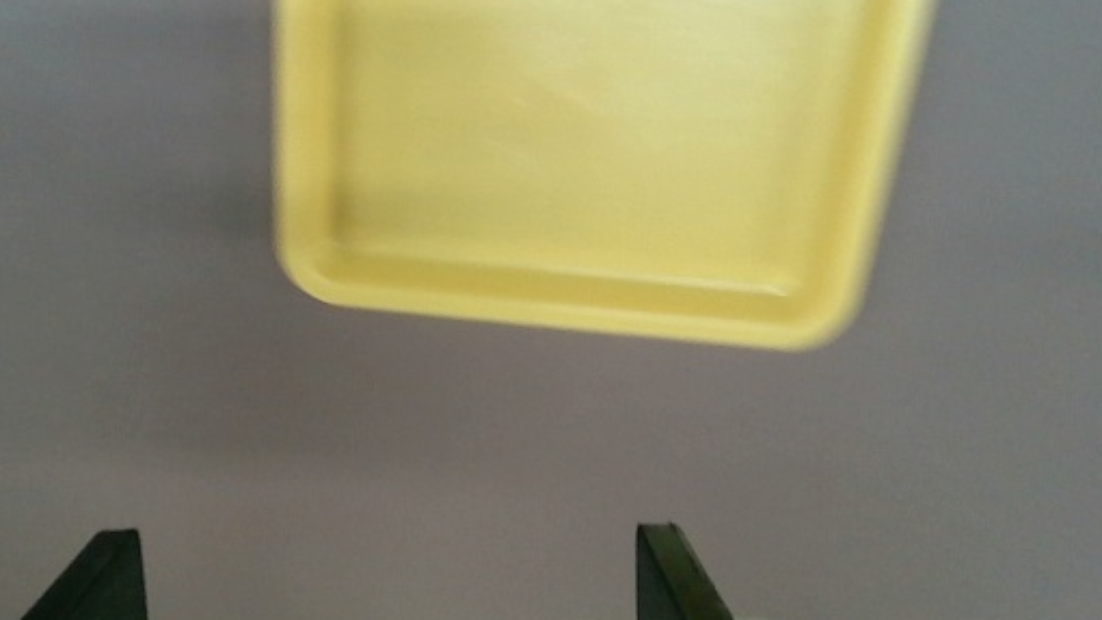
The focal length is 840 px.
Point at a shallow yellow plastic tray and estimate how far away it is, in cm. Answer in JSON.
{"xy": [597, 81], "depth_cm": 47.1}
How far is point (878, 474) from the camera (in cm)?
52.9
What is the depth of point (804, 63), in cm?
45.6
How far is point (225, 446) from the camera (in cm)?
57.8
